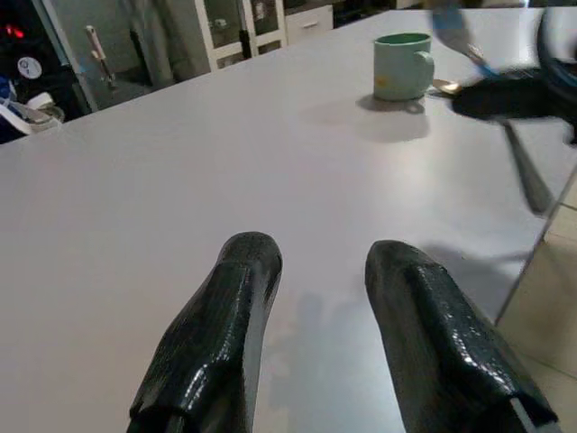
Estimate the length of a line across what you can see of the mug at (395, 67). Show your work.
Physical span ~ 8.0 cm
Opposite edges: (374, 67), (434, 67)
Span in pixels = 434 - 374 = 60 px
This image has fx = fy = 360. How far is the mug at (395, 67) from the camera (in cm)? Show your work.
Distance from the camera = focal length * physical span / span in pixels = 360 * 8.0 / 60 = 48.0 cm
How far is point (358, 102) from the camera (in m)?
0.542
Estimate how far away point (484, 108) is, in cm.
22.8
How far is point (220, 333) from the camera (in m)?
0.060
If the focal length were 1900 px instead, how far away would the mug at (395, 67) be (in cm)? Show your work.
Distance from the camera = focal length * physical span / span in pixels = 1900 * 8.0 / 60 = 253.3 cm
